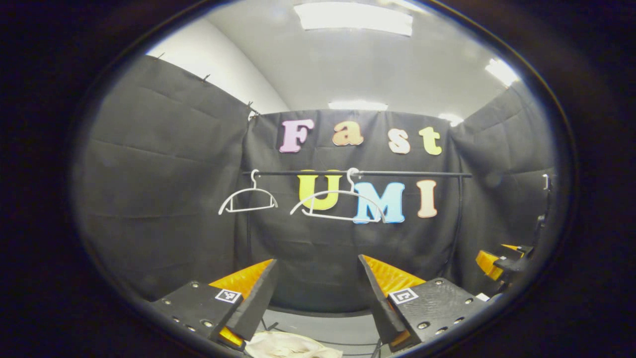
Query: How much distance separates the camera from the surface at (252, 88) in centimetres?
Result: Roughly 166.8 centimeters
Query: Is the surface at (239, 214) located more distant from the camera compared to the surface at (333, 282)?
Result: Yes
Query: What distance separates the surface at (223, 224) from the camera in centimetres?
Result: Roughly 96.9 centimeters
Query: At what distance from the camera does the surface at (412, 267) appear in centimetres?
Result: Roughly 86.9 centimeters
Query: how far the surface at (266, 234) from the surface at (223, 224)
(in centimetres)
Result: Roughly 33.6 centimeters
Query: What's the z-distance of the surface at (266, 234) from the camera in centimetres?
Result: Roughly 104.1 centimeters
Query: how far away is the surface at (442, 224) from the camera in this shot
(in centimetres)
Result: Roughly 87.1 centimeters
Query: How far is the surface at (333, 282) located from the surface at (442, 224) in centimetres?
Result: Roughly 93.9 centimeters
